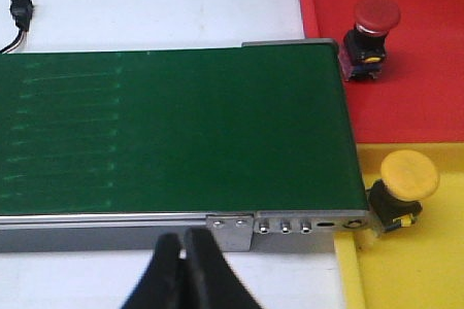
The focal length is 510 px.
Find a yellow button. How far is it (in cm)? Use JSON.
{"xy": [408, 173], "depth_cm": 34.5}
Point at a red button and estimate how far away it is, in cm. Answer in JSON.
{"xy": [376, 13], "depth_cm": 42.2}
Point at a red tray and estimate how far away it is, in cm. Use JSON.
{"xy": [443, 89], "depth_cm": 47.2}
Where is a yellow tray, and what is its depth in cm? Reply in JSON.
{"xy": [429, 284], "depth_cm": 37.7}
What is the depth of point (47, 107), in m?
0.40
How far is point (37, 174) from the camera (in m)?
0.37
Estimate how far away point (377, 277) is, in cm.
38.2
